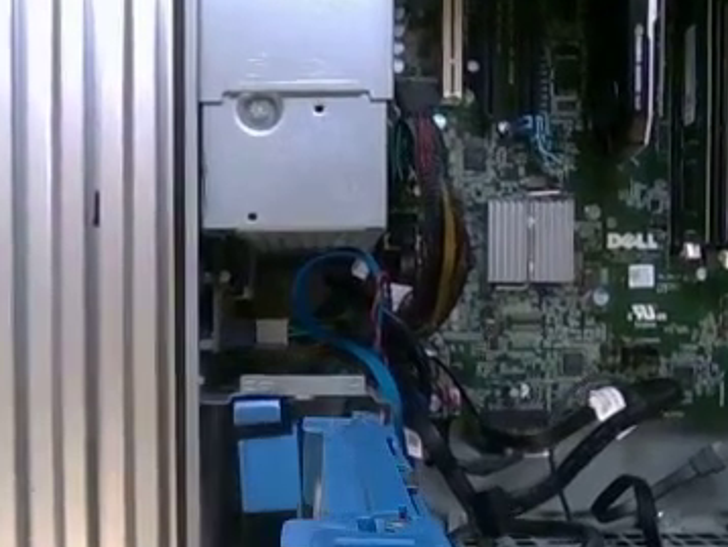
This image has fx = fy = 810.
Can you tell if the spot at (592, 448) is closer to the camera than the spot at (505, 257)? Yes
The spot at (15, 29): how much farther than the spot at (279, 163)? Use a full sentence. Seen from the camera, the spot at (15, 29) lies further off than the spot at (279, 163) by about 6.4 inches.
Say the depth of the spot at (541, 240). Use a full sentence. Along the camera's viewing axis, the spot at (541, 240) is 16.4 inches out.
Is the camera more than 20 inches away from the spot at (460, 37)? No
